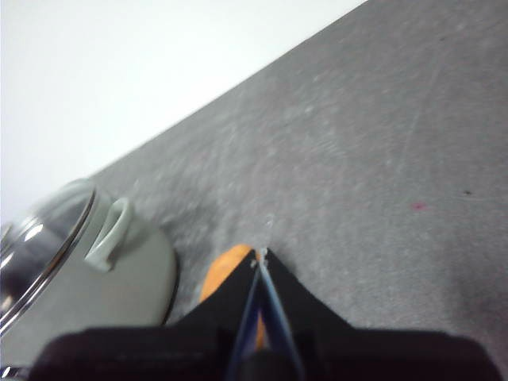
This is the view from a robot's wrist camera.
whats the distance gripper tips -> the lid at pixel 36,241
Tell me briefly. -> 44.0 cm, roughly.
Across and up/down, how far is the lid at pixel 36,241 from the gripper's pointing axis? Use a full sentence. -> It's 28.8 cm to the left and 15.8 cm down in the gripper's frame.
